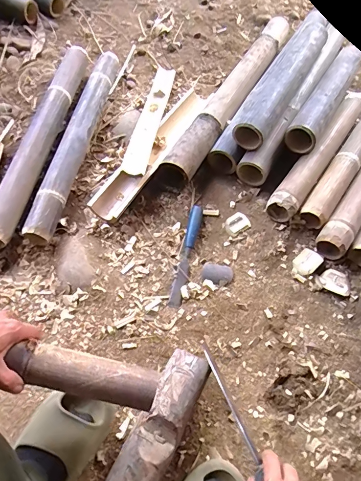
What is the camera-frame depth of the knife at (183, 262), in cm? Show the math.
Edges: (198, 205), (173, 307)
Actual span across the line of sight ≈ 21.8 cm
Apparent span = √((198 - 173)² + (307 - 205)²) = 105 px
Focal length ≈ 360 px
Depth = focal length · actual span / apparent span = 360 · 21.8 / 105 = 74.7 cm
